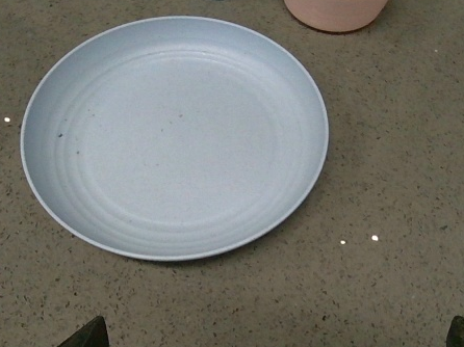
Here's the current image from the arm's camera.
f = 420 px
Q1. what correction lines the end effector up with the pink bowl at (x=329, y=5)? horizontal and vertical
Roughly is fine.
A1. right by 0.07 m; up by 0.06 m

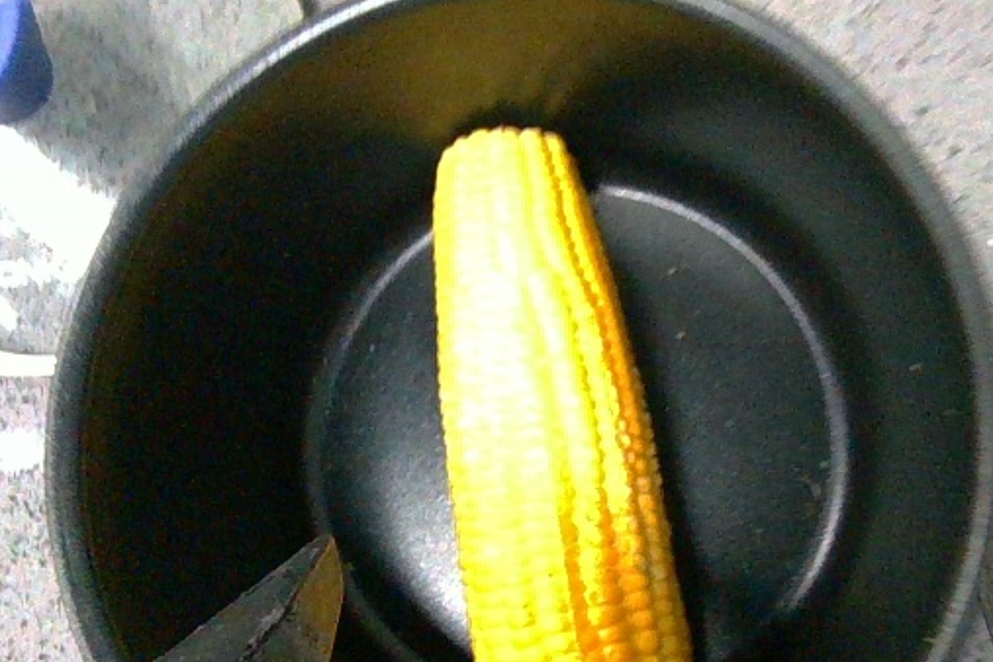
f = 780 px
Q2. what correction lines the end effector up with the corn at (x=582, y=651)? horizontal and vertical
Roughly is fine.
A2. left by 0.01 m; down by 0.06 m

